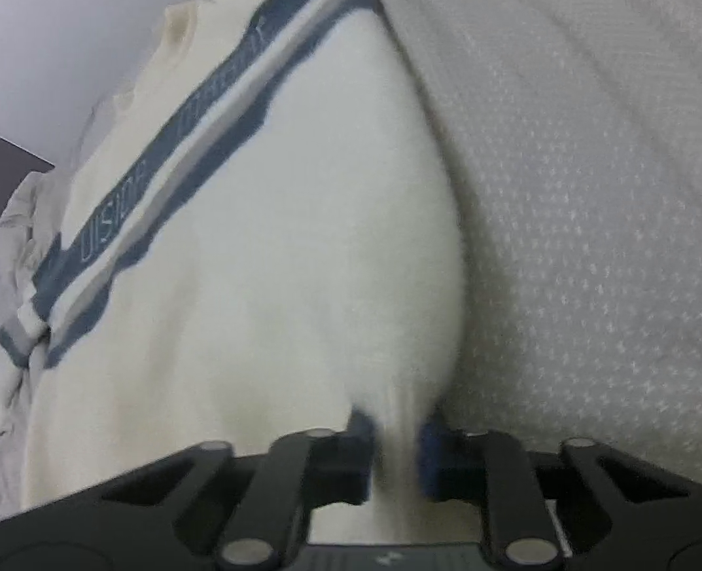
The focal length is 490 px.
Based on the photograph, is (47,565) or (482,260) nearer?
(47,565)

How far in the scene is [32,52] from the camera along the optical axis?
1.11 meters

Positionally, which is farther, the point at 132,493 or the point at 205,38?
the point at 205,38

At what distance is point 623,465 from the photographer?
0.239ft

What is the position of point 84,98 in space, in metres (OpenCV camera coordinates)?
(-0.863, -0.598, 1.311)

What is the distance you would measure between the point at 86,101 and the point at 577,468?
165.8 cm

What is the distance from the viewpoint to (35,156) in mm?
1480

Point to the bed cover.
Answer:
[678, 186]

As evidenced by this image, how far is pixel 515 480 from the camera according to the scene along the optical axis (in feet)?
0.24

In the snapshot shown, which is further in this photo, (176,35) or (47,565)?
(176,35)

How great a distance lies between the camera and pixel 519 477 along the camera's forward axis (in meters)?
0.07

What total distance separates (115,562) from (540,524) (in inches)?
2.36

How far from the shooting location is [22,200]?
937 mm

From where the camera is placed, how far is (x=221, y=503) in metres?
0.07

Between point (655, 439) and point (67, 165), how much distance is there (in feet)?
3.23

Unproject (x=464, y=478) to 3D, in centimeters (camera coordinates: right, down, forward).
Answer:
(2.1, 3.7, 8.6)

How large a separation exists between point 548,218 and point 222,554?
14.4cm

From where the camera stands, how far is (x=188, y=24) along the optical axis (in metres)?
0.45
